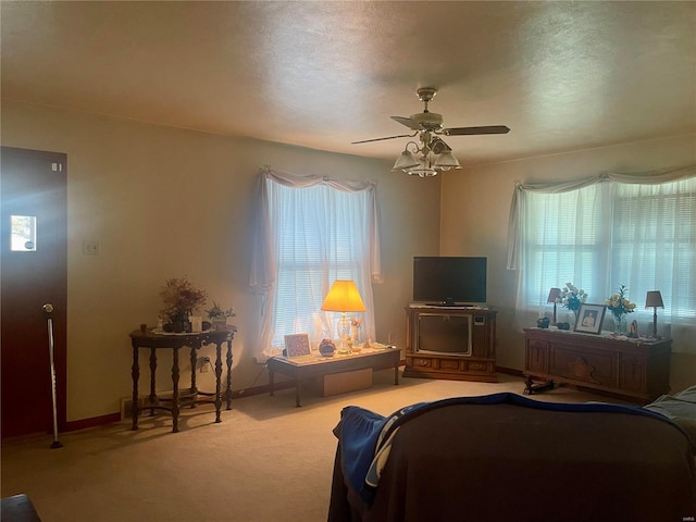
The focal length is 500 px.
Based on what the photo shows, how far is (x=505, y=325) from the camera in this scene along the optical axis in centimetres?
596

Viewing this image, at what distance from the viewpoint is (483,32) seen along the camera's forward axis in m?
2.42

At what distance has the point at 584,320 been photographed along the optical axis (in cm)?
486

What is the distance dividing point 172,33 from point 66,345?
2.55m

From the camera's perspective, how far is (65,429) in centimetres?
379

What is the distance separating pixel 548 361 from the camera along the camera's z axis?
4.95m

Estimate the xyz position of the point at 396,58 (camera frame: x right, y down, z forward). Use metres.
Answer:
(0.26, -1.11, 2.73)

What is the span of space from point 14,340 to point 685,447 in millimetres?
3988

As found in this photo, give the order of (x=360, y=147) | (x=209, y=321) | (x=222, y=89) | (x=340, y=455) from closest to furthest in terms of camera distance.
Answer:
(x=340, y=455) → (x=222, y=89) → (x=209, y=321) → (x=360, y=147)

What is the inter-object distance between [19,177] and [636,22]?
155 inches

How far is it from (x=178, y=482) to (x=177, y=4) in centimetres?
261

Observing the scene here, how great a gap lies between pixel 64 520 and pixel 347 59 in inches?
112

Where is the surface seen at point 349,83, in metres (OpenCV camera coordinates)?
(0.01, -1.12, 3.15)

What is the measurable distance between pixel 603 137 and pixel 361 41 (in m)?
3.15

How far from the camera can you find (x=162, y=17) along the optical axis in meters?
2.29

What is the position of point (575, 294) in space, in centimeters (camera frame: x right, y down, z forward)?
(229, 33, 502)

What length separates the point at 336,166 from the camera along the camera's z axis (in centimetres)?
546

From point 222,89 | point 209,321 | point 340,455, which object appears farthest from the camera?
point 209,321

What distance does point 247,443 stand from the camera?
3641mm

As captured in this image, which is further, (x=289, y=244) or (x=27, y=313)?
(x=289, y=244)

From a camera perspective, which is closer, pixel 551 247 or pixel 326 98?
pixel 326 98

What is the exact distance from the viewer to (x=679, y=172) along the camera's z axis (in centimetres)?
447

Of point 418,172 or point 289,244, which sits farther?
point 289,244
